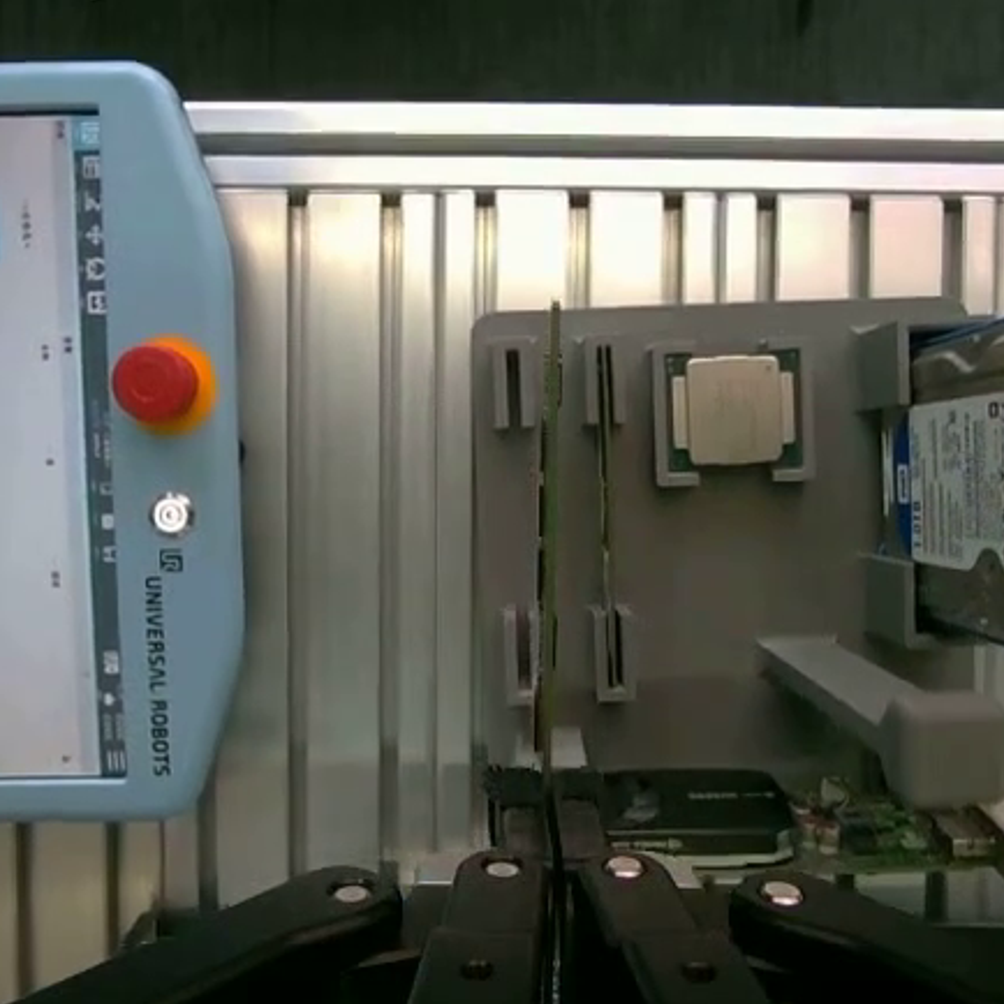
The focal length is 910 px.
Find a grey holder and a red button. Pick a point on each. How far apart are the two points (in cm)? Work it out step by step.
Grey holder: pixel (940, 743), depth ≈ 24.7 cm
Red button: pixel (153, 382), depth ≈ 33.0 cm
Offset in the image plane ≈ 27.0 cm
Depth offset = 33.0 − 24.7 = 8.3 cm
Total distance = √(offset in the image plane² + depth offset²) = √(27.0² + 8.3²) = 28.2 cm
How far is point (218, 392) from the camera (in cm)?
35.0
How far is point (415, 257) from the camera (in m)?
0.387
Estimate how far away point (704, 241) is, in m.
0.388
